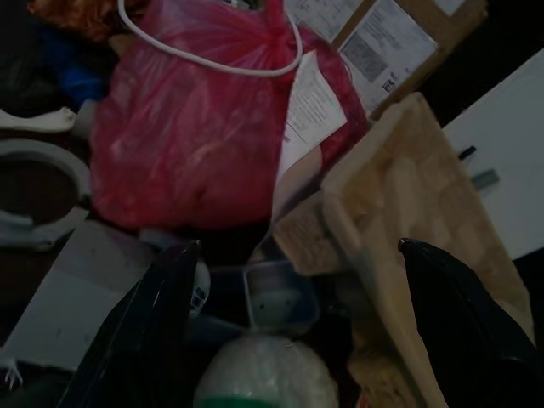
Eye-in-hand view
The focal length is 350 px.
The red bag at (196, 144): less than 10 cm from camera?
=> nope
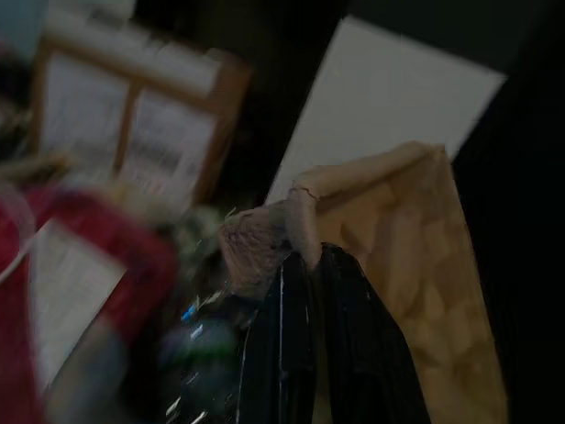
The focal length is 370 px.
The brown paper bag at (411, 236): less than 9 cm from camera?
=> nope
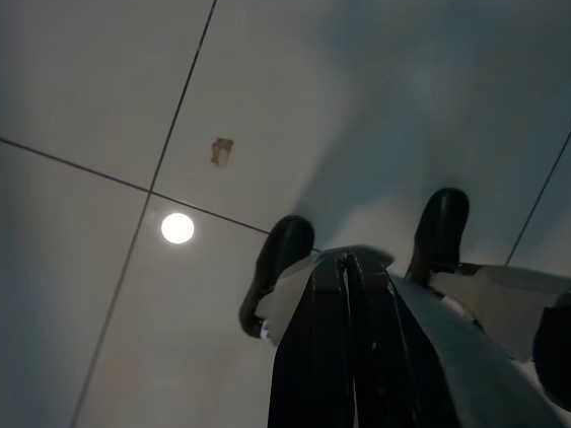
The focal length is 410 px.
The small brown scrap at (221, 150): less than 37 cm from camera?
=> nope
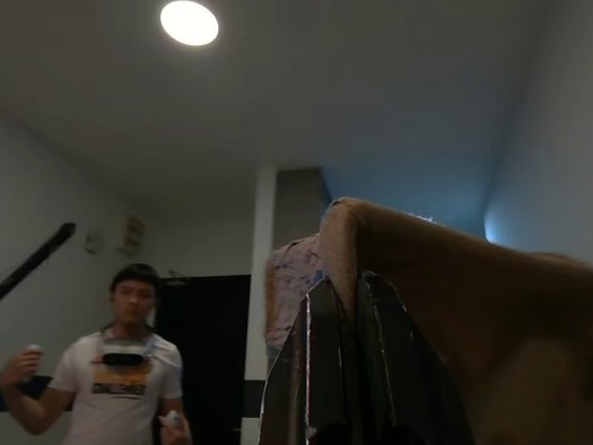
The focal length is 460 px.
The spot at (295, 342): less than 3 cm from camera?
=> nope
